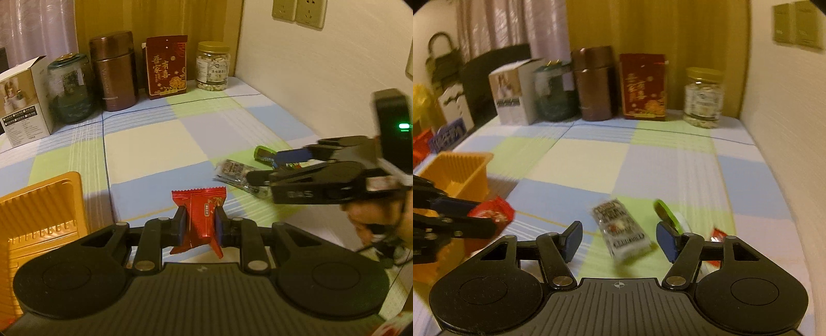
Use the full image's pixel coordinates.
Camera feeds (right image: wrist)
I need the depth offset of the tray at 457,171 relative to the small red candy at 718,235, please. Give it in millimeters. No need to be exact. Answer in JSON. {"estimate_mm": 118}
Say the depth of the green-edged packet at 667,215. Give it in millimeters. No need to be exact. Answer in JSON. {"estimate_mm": 192}
How far away from the viewer does the point at 700,255 sit? Give it in millimeters. No need to be exact. Answer in JSON. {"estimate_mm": 74}
How far into the scene is the point at 529,238, counting from the camera? Give it in millimeters. No need to be exact. Answer in JSON. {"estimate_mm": 217}
